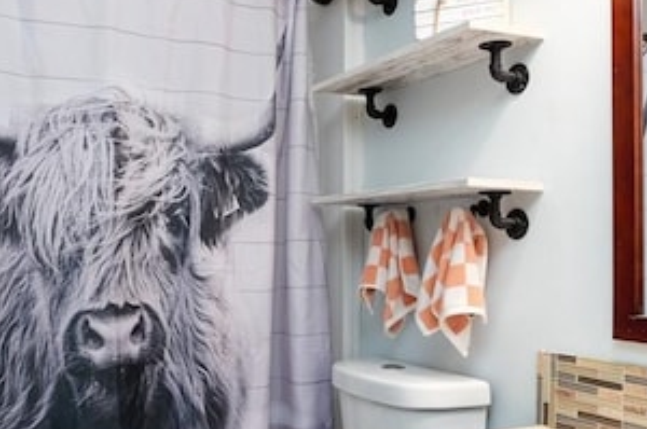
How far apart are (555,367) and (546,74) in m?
0.60

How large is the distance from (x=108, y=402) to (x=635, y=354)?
1217 millimetres

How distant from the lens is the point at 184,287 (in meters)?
1.78

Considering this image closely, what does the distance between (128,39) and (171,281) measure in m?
0.63

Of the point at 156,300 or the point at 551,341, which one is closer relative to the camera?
the point at 551,341

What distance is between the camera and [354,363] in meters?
1.77

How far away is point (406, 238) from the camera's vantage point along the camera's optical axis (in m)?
1.72

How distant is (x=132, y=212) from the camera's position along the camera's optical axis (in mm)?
1719

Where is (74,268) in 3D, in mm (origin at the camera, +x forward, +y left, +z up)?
(1653, 622, -136)

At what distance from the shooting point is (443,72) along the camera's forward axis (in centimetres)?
169

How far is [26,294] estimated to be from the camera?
161 cm

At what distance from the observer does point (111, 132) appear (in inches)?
67.6

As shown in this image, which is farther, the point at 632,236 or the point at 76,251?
the point at 76,251

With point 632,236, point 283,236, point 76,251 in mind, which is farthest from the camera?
point 283,236

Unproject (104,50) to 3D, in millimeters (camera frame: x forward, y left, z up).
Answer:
(1725, 558, 412)

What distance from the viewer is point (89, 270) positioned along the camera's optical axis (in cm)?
167

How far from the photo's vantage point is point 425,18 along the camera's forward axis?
1.54 m

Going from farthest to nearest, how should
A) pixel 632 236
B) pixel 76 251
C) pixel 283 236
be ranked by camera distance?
1. pixel 283 236
2. pixel 76 251
3. pixel 632 236

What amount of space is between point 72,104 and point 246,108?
47 centimetres

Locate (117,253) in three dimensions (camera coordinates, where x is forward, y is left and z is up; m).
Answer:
(1.70, 0.53, -0.10)

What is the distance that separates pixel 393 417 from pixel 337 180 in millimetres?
798

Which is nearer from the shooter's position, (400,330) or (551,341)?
(551,341)

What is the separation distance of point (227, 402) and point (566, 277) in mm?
963
